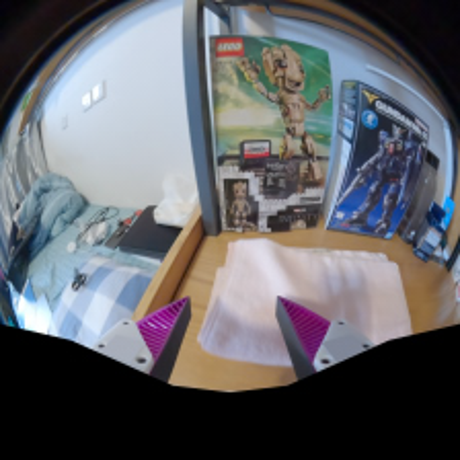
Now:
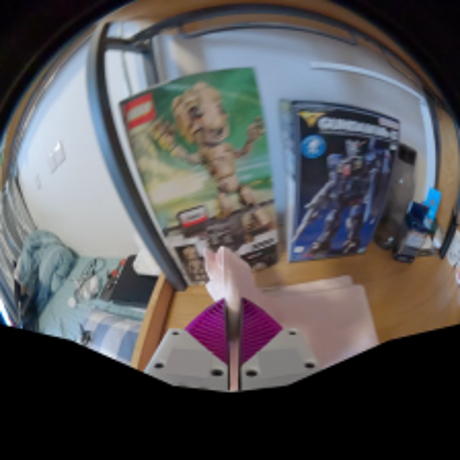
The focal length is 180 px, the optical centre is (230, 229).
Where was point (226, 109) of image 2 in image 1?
[304, 71]
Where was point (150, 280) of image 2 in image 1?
[171, 229]
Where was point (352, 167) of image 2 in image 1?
[395, 147]
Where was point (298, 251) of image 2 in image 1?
[339, 217]
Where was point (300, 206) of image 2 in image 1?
[351, 169]
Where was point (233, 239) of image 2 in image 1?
[286, 185]
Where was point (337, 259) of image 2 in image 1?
[368, 238]
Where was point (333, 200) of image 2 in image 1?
[378, 171]
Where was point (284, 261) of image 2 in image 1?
[321, 227]
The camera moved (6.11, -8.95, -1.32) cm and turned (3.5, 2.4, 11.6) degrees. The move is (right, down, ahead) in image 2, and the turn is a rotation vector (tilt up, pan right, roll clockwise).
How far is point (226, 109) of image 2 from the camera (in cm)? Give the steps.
Match in image 1: (304, 71)
Lens distortion: too large to triangulate
Depth ≈ 19.6 cm
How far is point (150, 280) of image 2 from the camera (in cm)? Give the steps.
Match in image 1: (171, 229)
Lens distortion: too large to triangulate
Depth ≈ 52.0 cm
